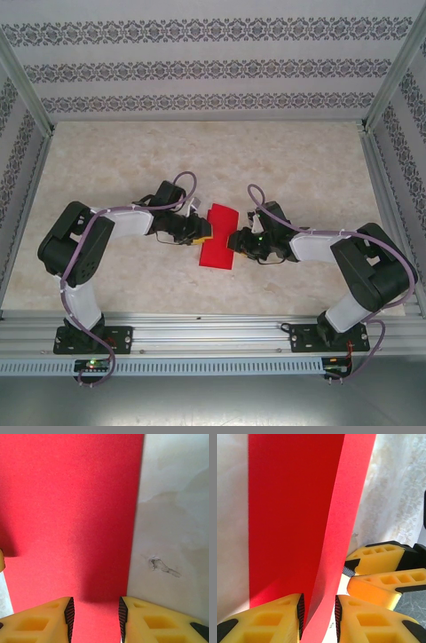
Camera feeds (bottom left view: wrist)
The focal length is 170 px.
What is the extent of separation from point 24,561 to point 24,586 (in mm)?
21

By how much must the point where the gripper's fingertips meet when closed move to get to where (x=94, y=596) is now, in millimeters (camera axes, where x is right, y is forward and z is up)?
(-2, 5, 3)

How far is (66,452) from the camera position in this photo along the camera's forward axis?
0.256ft

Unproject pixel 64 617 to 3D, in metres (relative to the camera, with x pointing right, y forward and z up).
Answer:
(-0.018, 0.075, -0.035)

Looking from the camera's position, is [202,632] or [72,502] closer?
[202,632]

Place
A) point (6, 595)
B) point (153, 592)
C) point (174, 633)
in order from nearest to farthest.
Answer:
point (174, 633) → point (153, 592) → point (6, 595)

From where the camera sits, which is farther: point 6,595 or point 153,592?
point 6,595

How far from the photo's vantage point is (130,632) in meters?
0.073

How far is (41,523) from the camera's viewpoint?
96mm

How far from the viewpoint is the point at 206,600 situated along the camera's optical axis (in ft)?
0.216

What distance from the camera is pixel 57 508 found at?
0.293ft

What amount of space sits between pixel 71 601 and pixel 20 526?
2.14 inches

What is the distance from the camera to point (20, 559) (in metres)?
0.111

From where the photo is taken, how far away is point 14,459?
0.292ft

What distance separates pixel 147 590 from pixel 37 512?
7.1 cm

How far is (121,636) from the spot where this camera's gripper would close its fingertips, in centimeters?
2.5

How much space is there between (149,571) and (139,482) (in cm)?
4.0

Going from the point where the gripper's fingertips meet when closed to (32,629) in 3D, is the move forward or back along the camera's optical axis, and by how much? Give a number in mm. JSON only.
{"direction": "back", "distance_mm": 24}

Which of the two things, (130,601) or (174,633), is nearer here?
(174,633)

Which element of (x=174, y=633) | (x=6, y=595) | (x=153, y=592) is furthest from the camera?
(x=6, y=595)

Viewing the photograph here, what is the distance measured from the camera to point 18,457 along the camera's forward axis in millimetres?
88

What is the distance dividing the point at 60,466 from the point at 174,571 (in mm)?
70

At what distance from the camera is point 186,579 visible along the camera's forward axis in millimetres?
69

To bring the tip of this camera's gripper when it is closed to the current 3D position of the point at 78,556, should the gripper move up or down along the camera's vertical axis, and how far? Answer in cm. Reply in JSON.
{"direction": "up", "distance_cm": 2.6}

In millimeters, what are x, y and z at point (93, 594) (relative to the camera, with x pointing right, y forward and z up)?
(-6, 98, -32)

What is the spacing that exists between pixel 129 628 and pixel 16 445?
10.5 centimetres

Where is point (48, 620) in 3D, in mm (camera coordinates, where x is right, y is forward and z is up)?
(-22, 65, -32)
